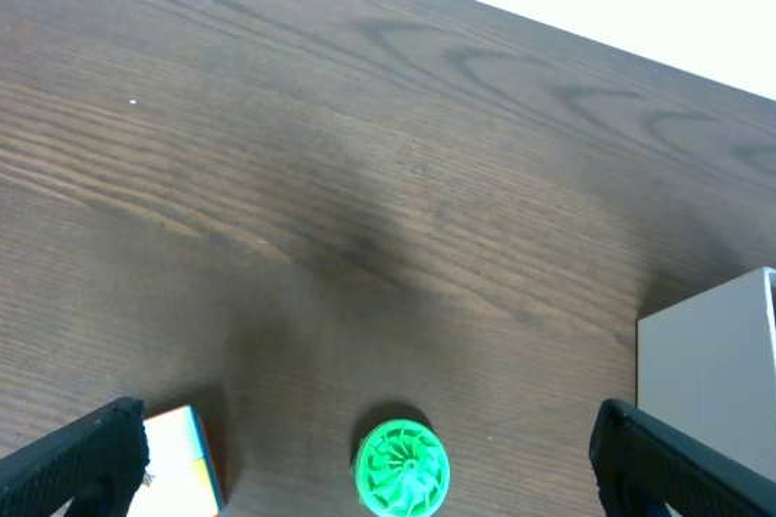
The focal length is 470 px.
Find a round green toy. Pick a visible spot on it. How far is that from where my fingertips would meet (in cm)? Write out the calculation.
Where the fingertips would meet: at (358, 424), depth ≈ 9.5 cm
Round green toy: at (403, 460), depth ≈ 25.1 cm
Forward = object depth − fingertip depth = 25.1 − 9.5 = 15.6 cm
Right of the fingertips ≈ 2.2 cm
Down from the fingertips ≈ 7.5 cm
Distance = √(forward² + right² + down²) = √(15.6² + 2.2² + 7.5²) = 17.4 cm
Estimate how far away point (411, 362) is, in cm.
30.3
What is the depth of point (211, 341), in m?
0.28
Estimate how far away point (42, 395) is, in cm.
25.2
